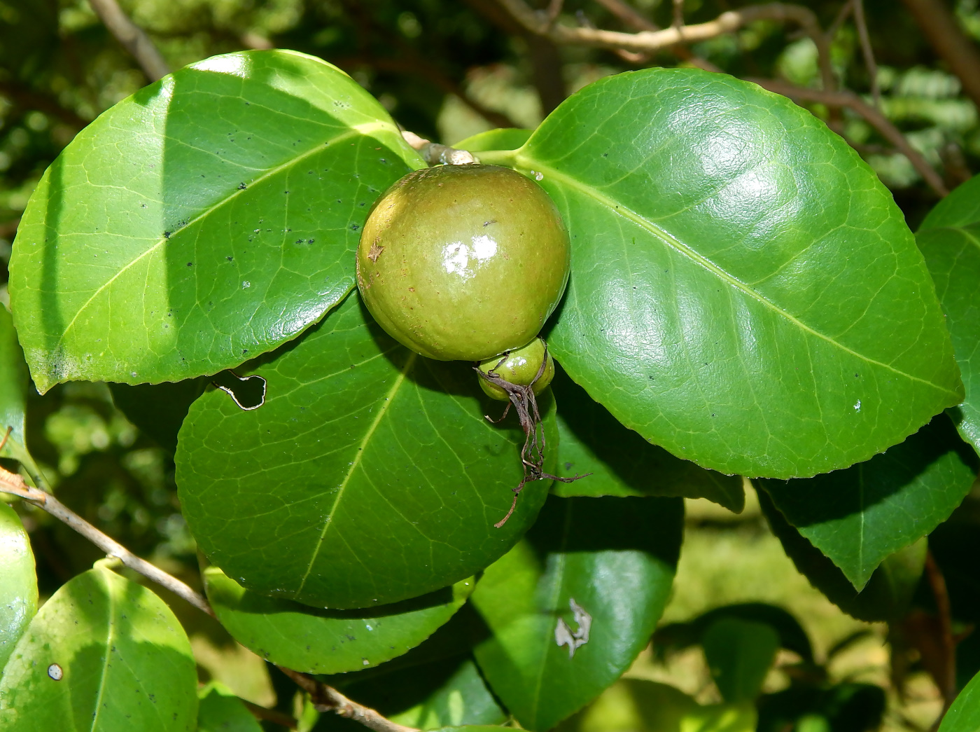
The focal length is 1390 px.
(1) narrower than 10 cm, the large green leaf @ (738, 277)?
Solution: Yes.
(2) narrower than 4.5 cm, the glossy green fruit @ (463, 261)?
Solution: Yes.
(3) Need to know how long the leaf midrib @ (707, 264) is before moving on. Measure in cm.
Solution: 8.7
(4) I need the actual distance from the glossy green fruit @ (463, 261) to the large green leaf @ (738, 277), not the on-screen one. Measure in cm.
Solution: 5.0
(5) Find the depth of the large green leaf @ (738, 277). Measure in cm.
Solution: 23.8
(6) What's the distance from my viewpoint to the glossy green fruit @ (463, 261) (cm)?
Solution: 22.1
